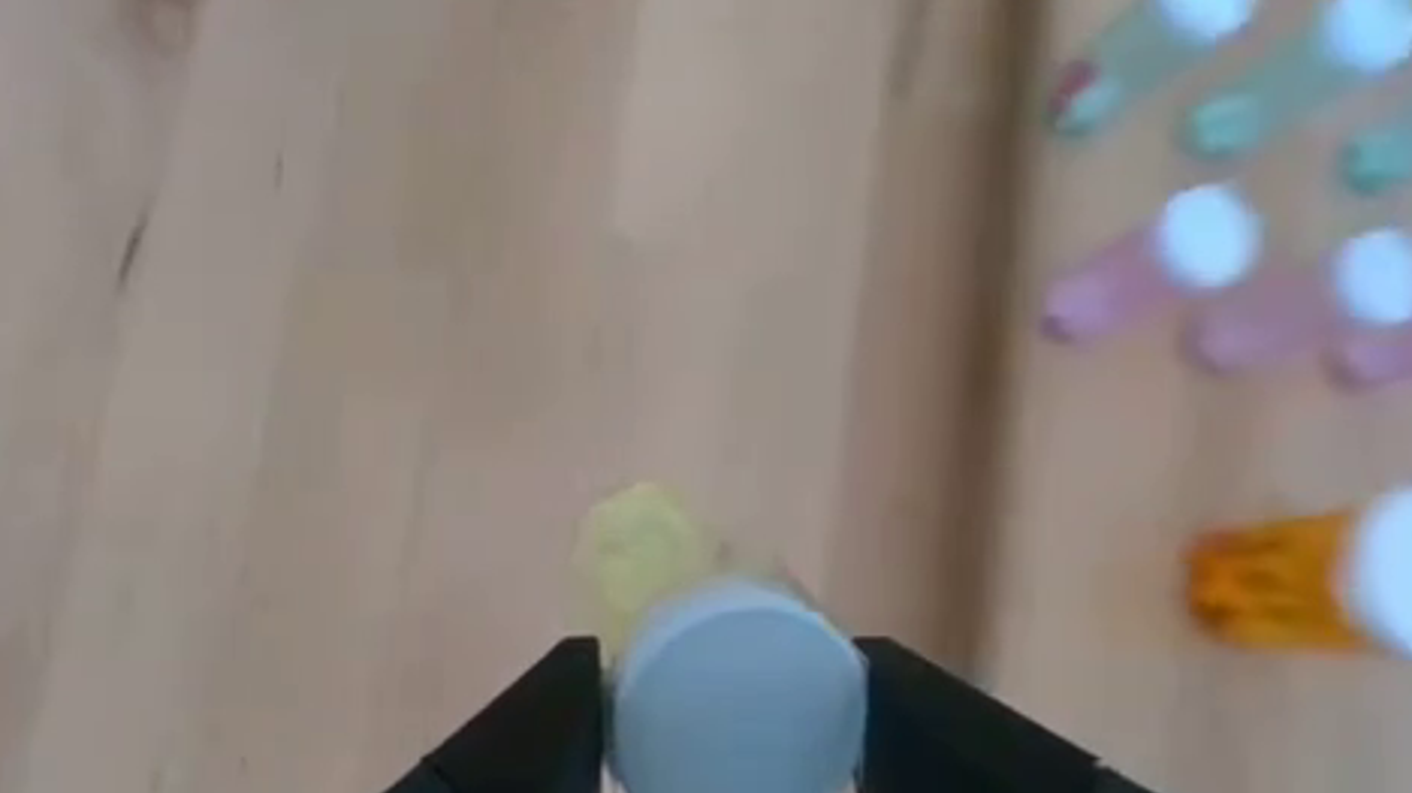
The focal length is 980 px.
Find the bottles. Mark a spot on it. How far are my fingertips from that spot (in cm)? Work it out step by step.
Where the fingertips would meet: pixel (729, 688), depth ≈ 10.9 cm
Bottles: pixel (1362, 574), depth ≈ 24.7 cm
Ahead = object depth - fingertip depth = 24.7 - 10.9 = 13.8 cm
Right of the fingertips ≈ 17.6 cm
Down from the fingertips ≈ -0.5 cm
Straight-line distance = √(ahead² + right² + down²) = √(13.8² + 17.6² + (-0.5)²) = 22.4 cm
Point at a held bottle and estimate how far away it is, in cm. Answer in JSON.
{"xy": [725, 710], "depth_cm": 9.1}
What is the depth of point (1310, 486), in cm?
32.5
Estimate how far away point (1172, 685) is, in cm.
30.5
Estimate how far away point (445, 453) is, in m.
0.32
